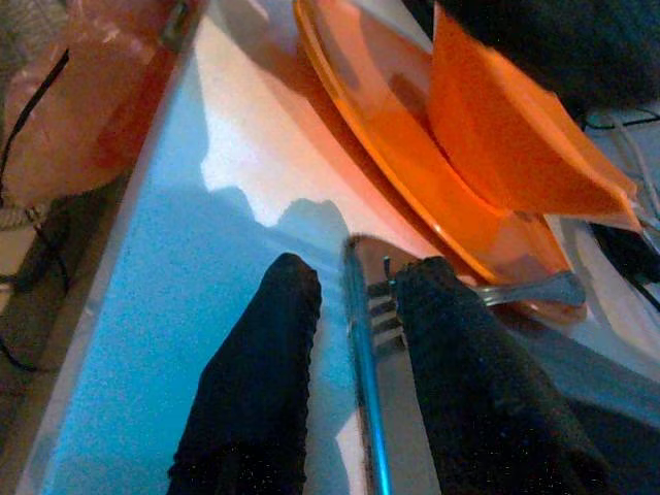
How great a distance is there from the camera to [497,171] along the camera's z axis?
22.4cm

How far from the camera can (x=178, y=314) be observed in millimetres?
96

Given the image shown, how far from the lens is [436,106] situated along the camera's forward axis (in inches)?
9.67

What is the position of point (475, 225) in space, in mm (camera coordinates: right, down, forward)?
(82, -10, 233)

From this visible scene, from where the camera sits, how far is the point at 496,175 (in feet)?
0.744

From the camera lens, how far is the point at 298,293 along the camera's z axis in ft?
0.284

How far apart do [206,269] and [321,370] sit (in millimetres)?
40

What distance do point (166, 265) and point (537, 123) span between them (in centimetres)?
16.2

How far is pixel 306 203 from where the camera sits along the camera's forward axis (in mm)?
150

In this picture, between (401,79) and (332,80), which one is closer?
(332,80)

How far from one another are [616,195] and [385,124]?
0.114 metres

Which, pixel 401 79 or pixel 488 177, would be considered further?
pixel 401 79

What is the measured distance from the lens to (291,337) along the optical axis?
0.234ft

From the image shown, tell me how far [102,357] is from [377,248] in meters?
0.101

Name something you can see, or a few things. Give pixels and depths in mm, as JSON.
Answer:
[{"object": "metal fork", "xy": [531, 290], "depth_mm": 194}, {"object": "orange plate", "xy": [391, 134], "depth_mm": 223}]

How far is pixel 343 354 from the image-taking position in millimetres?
119

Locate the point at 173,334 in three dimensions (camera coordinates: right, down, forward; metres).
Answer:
(-0.035, 0.021, 0.092)

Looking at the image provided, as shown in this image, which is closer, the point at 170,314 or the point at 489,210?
the point at 170,314
